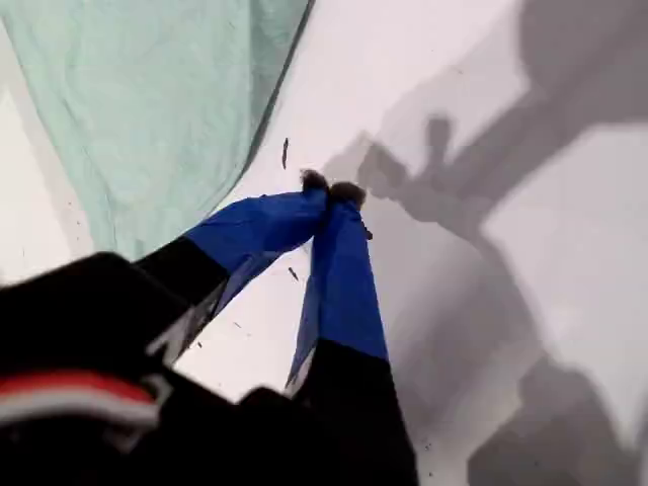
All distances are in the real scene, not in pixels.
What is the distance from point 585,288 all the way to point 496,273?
1.03 inches

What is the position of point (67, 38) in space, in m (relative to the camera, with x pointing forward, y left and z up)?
(0.272, 0.138, 0.111)

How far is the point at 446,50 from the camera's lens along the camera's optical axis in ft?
0.530

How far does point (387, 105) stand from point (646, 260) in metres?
0.094

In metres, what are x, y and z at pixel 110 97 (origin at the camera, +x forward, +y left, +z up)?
(0.264, 0.111, 0.077)

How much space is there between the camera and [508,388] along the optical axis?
171 millimetres

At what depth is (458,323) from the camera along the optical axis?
177mm

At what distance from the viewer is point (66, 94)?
0.292m

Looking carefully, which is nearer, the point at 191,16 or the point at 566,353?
the point at 566,353

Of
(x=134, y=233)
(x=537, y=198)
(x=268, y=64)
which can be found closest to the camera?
(x=537, y=198)

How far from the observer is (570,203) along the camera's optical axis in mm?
149

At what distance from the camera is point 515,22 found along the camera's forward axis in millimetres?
148

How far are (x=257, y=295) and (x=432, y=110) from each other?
11.6 centimetres

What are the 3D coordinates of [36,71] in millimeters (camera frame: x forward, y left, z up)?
(305, 173, 105)

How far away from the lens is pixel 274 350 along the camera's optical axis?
0.233m

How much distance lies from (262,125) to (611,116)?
0.425ft

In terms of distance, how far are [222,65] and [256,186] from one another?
0.053m

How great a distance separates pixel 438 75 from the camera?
16.4cm

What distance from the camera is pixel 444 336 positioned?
18.1 centimetres

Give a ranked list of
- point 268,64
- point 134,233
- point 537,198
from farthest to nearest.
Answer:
1. point 134,233
2. point 268,64
3. point 537,198

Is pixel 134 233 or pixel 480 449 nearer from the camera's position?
pixel 480 449

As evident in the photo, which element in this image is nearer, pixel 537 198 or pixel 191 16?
pixel 537 198

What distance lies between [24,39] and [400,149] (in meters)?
0.256
